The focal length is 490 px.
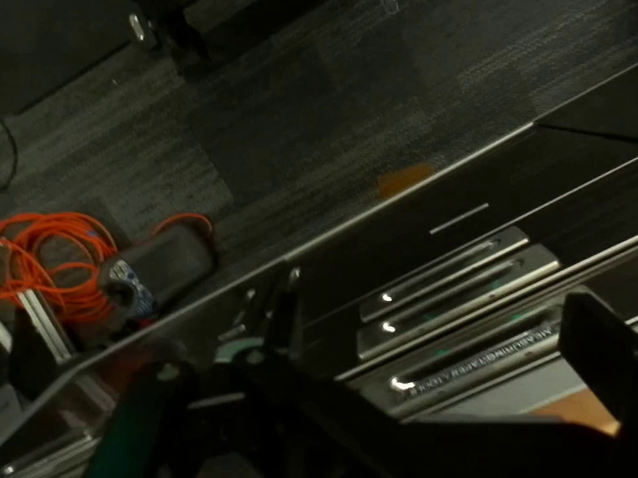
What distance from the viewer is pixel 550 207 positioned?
20.83 inches

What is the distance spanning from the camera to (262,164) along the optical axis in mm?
1188

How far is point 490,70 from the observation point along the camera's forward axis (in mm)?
1080

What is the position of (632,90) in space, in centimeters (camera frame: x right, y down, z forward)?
(52.5, -24.9, 79.5)

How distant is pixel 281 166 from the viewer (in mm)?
1186

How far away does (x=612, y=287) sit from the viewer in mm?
368

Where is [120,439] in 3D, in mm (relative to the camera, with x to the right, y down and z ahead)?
(-36, 36, 89)

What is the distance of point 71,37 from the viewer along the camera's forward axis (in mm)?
427

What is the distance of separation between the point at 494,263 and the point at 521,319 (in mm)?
104

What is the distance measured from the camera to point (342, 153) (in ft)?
3.813

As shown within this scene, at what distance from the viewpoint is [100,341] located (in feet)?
4.318

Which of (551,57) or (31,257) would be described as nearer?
(551,57)

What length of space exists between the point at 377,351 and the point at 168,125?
911 millimetres

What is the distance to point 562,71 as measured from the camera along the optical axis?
1.070 m

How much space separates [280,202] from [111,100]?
459 millimetres

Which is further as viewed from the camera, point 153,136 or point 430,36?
point 153,136

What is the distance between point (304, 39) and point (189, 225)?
20.59 inches

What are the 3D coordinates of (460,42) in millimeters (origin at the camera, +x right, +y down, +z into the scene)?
(313, -435, 1068)

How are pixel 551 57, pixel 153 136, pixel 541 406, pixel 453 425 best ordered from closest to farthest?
1. pixel 453 425
2. pixel 541 406
3. pixel 551 57
4. pixel 153 136

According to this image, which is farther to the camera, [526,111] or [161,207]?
[161,207]

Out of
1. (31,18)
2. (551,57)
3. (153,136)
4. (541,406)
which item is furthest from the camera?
(153,136)

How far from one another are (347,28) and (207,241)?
60.8 cm

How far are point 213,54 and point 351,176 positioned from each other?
16.38 inches
